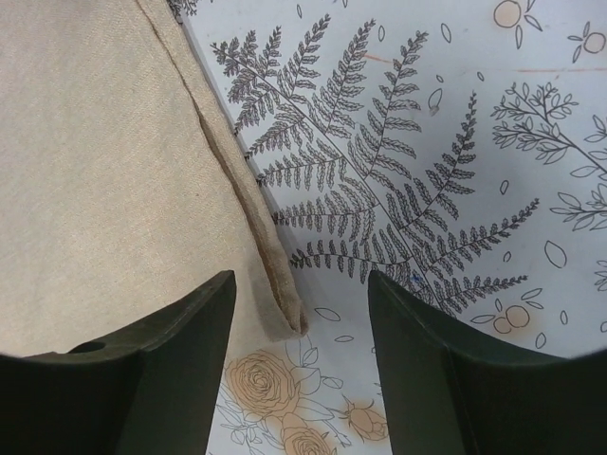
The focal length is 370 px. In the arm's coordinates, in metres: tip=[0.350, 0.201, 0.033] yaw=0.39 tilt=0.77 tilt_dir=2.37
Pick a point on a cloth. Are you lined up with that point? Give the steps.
Cloth: pixel (131, 199)
Spot straight below the gripper: (316, 267)
Error right in the picture ≈ -0.103 m
Error up in the picture ≈ 0.027 m
Picture right, in the arm's axes = (cos(yaw), sin(yaw)) = (cos(0.39), sin(0.39)) = (0.925, 0.380)
Picture up, in the arm's axes = (-sin(yaw), cos(yaw)) = (-0.380, 0.925)
Move = error right × picture right + error up × picture up = -0.103 × (0.925, 0.380) + 0.027 × (-0.380, 0.925) = (-0.106, -0.014) m
New position = tip + move = (0.350, 0.201) + (-0.106, -0.014) = (0.244, 0.187) m
Distance to move = √((-0.106)² + (-0.014)²) = 0.107 m
Lined up (within 0.02 m)? 0.107 ≥ 0.02, so no
